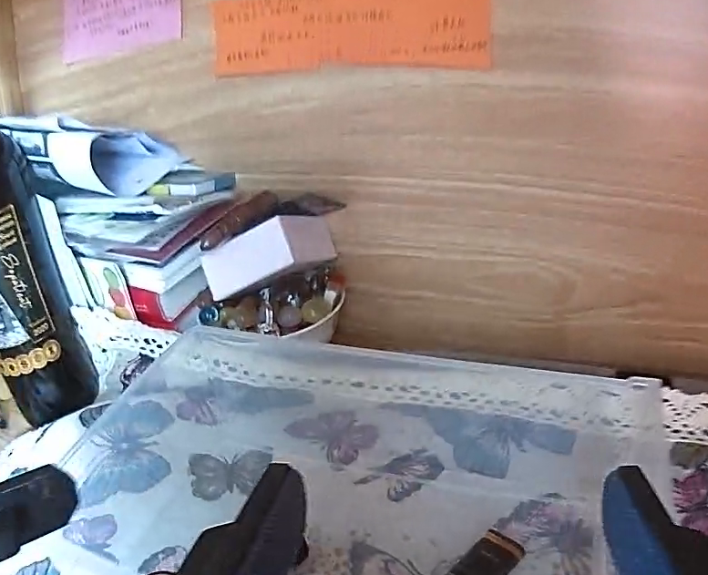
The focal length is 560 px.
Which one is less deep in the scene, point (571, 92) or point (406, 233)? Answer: Point (571, 92).
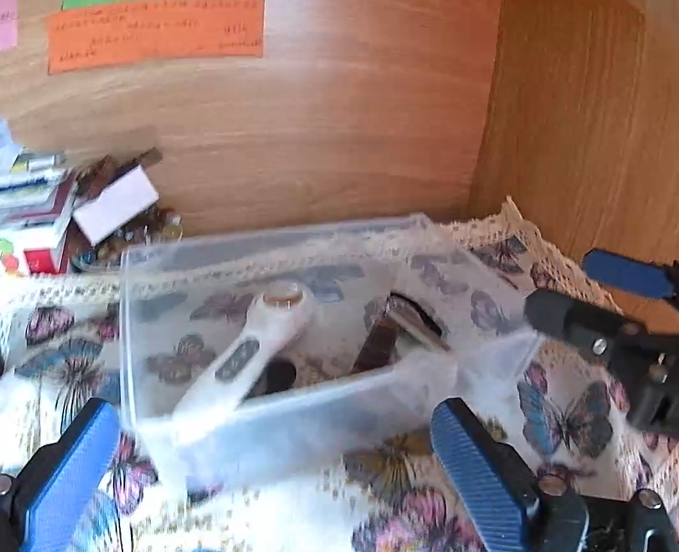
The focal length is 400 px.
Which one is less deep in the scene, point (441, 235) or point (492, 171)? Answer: Point (441, 235).
